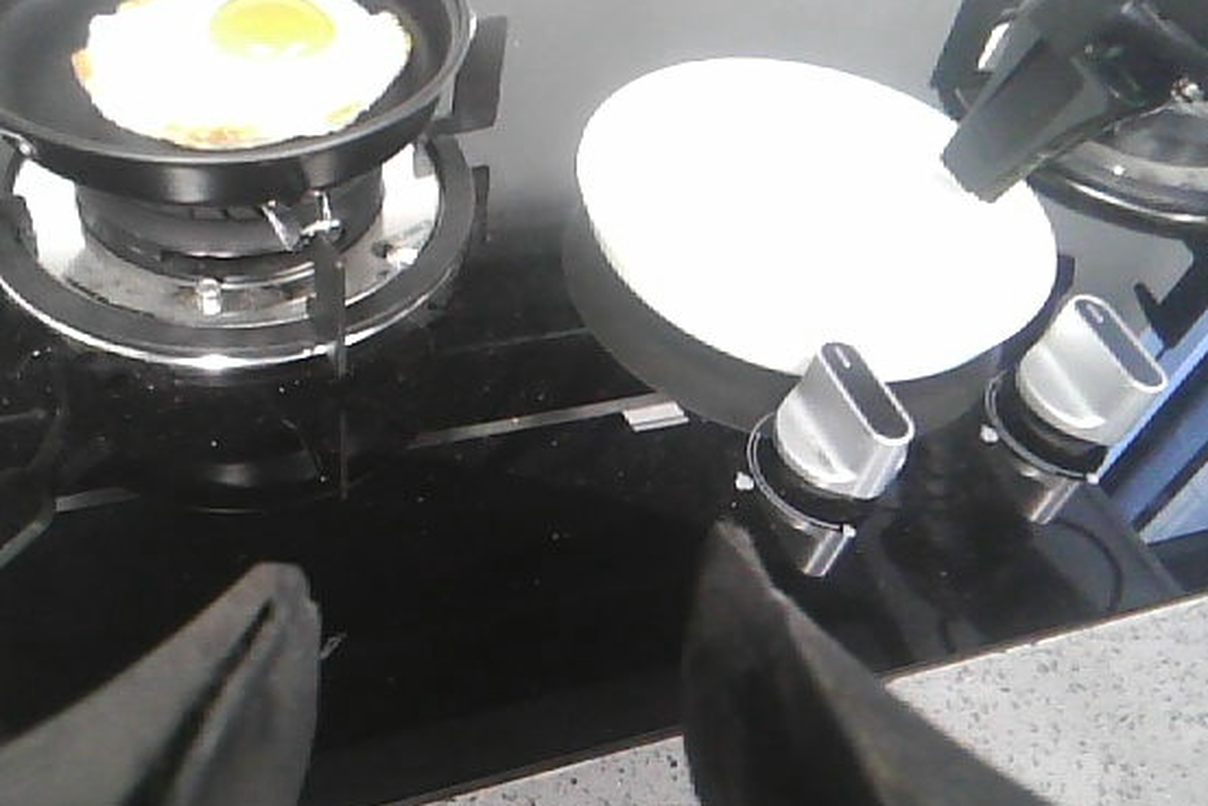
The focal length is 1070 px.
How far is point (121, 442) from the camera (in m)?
0.326
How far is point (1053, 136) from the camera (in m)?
0.397
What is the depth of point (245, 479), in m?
0.323
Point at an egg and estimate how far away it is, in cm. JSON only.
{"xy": [210, 66], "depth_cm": 34.1}
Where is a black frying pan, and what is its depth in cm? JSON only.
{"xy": [16, 1], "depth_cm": 35.5}
